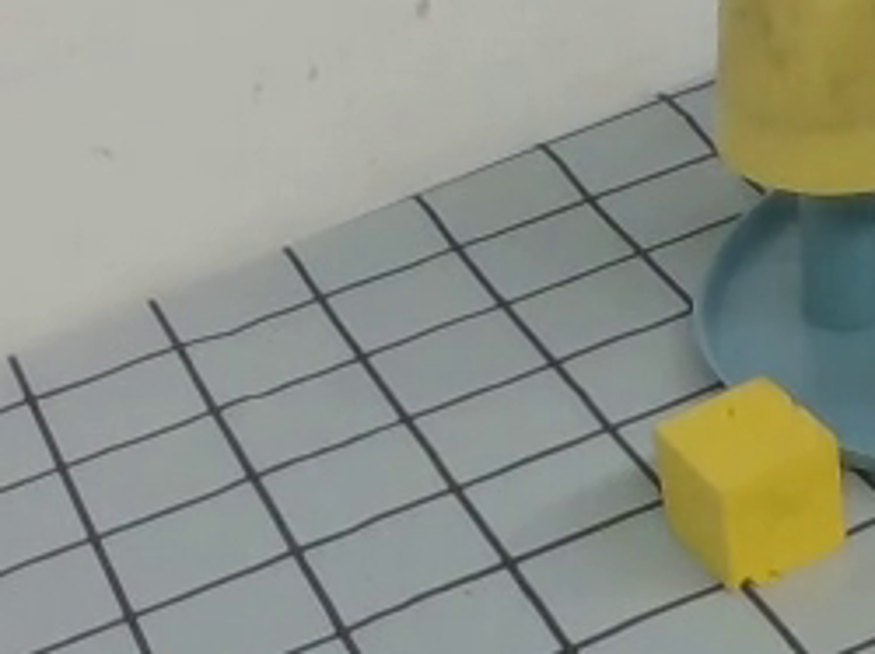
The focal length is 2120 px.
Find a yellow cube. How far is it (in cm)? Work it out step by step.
Location: (750, 463)
Edge pixels: (715, 396), (791, 569)
Apparent size = sqrt((791 - 715)^2 + (569 - 396)^2) = 189 px
True size ≈ 4.9 cm
Depth = focal length * true size / apparent size = 2120 * 4.9 / 189 = 55.0 cm
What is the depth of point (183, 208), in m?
0.693
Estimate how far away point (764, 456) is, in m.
0.530
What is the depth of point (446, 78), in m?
0.716
